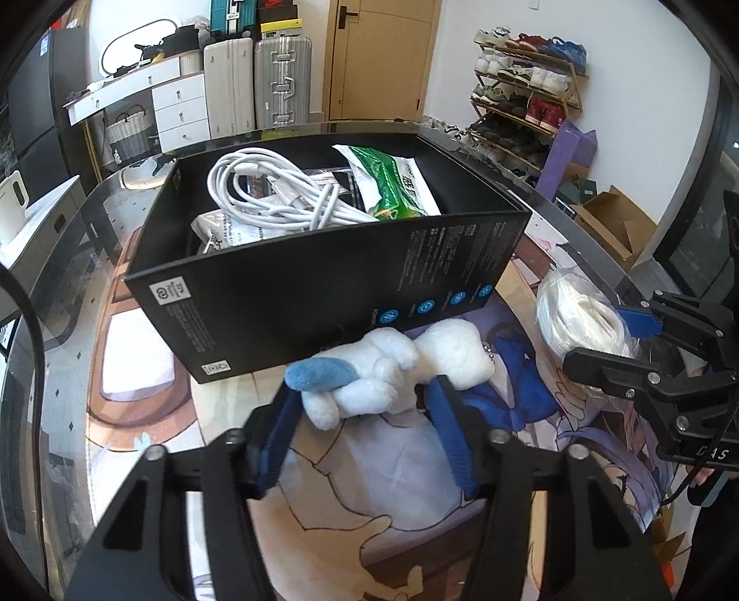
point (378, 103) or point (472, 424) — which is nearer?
point (472, 424)

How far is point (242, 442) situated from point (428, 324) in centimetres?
12.1

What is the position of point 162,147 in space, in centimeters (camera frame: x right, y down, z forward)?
(-131.9, -102.5, 124.6)

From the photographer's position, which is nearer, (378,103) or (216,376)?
(216,376)

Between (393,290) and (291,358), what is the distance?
60mm

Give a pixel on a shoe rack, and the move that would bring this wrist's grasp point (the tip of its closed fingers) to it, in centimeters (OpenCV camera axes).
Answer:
(526, 88), offset (83.4, -119.3, 85.2)

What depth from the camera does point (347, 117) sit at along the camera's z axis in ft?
6.67

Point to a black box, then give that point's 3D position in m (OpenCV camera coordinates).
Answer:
(323, 286), at (-0.017, -0.008, 0.107)

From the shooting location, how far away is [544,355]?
0.515ft

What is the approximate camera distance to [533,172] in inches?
49.45

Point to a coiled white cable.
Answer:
(268, 194)

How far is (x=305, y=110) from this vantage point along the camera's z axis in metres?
1.46

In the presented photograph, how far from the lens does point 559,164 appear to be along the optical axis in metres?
1.01

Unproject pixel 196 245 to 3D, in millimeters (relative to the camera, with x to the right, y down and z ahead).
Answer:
(-102, -37, 143)

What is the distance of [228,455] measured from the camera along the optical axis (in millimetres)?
65

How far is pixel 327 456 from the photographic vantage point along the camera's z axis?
111 millimetres

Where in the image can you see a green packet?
(397, 185)

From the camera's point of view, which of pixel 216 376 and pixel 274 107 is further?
pixel 274 107

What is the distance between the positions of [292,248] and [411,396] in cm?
7.9

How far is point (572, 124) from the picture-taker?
0.88 m

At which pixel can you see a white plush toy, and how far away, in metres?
[393, 365], 0.109 metres

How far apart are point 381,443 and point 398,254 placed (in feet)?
0.27
